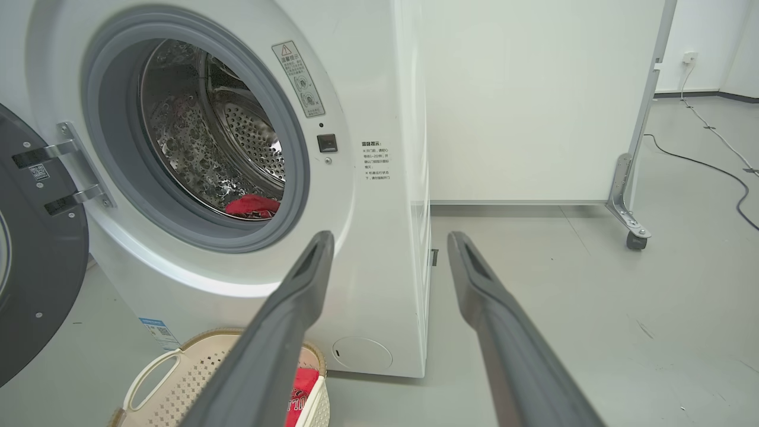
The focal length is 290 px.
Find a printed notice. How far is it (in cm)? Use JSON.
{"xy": [375, 150], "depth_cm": 30.5}
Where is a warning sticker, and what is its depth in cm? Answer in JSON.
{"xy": [286, 51], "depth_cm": 28.5}
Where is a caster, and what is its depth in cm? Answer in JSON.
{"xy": [636, 244], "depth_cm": 75.5}
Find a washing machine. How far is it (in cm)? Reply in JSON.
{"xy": [169, 120], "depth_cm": 52.2}
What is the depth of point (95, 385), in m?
0.590
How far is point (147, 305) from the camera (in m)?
0.529
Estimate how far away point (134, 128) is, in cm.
42.7
